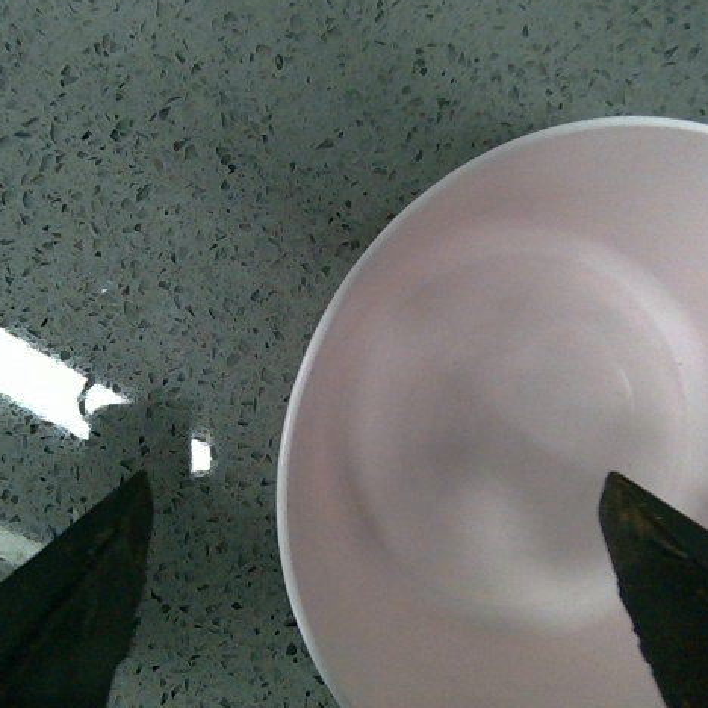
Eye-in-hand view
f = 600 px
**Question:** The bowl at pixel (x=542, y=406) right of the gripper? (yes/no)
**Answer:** yes

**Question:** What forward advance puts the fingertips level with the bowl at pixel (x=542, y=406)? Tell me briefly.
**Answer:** 36 mm along the approach axis.

